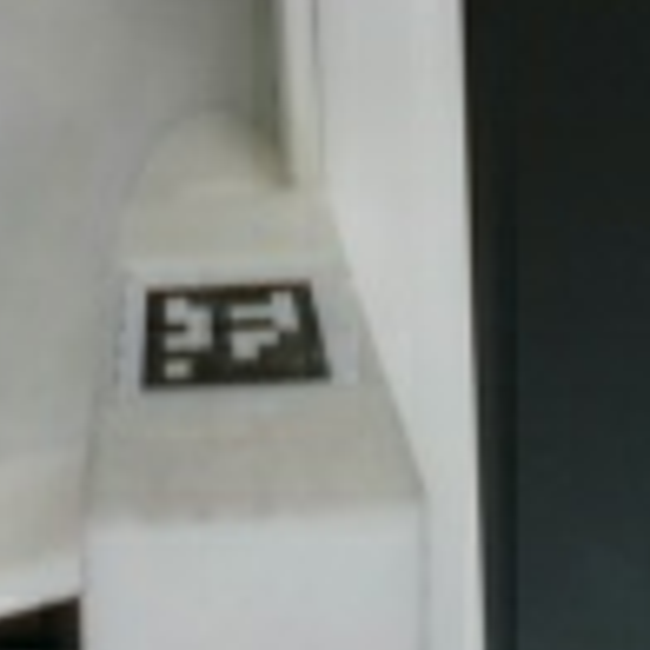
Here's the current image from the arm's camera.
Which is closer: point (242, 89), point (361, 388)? point (361, 388)
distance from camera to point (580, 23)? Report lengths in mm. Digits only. 179
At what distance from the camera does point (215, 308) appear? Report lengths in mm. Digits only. 122
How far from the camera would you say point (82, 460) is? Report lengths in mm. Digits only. 172
